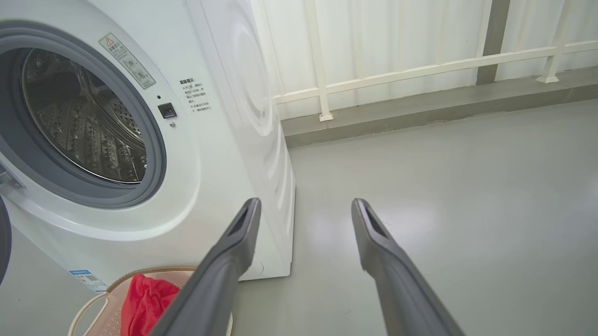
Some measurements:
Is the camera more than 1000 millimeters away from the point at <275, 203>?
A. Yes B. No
B
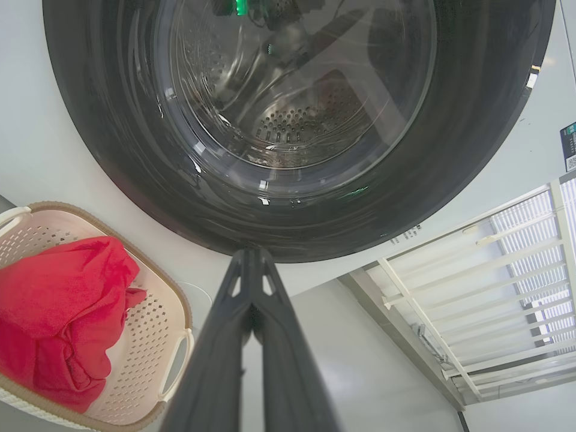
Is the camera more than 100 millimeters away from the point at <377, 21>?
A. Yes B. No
A
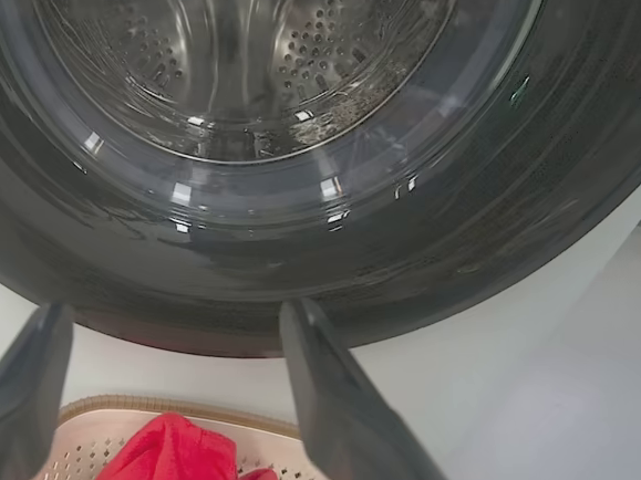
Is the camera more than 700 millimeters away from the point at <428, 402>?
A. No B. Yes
A
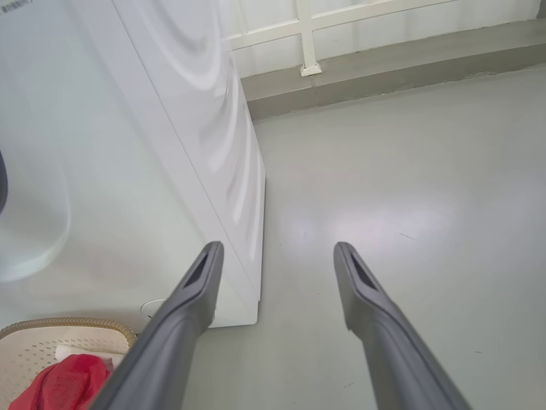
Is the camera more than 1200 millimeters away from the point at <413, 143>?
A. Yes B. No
B
